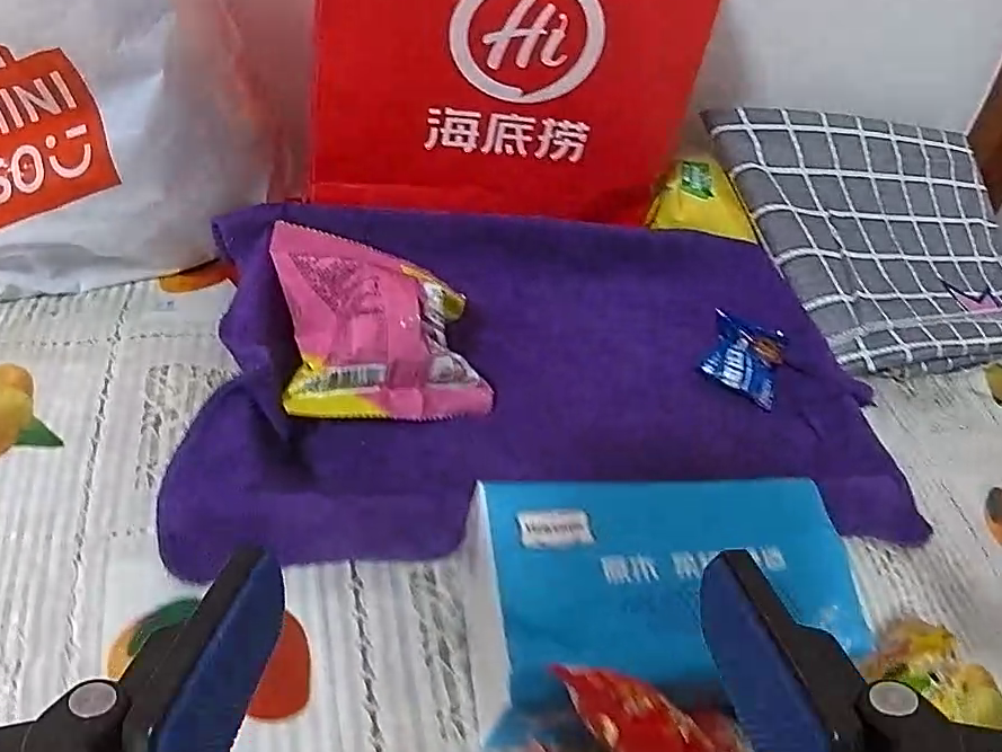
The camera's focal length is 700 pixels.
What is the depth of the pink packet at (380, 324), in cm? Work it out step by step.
Physical size: about 8.0 cm
Opposite edges: (375, 249), (388, 417)
Apparent size = sqrt((388 - 375)^2 + (417 - 249)^2) = 169 px
Distance = focal length * physical size / apparent size = 700 * 8.0 / 169 = 33.1 cm
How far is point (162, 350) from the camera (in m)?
0.340
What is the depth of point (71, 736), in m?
0.062
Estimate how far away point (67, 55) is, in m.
0.249
